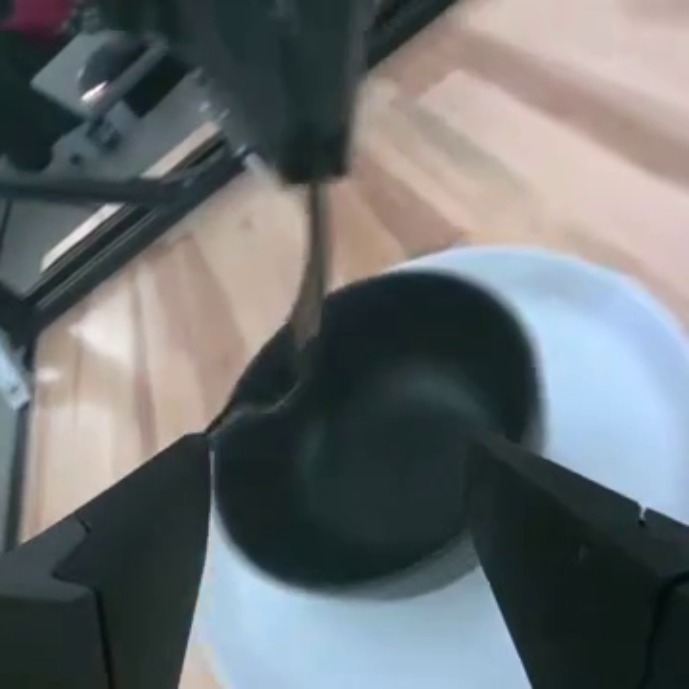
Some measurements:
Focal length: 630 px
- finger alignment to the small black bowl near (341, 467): 0.022m right; 0.113m down
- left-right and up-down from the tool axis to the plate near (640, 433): 0.143m right; 0.070m down
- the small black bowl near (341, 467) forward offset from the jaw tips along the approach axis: 0.181m
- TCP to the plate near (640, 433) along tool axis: 0.138m
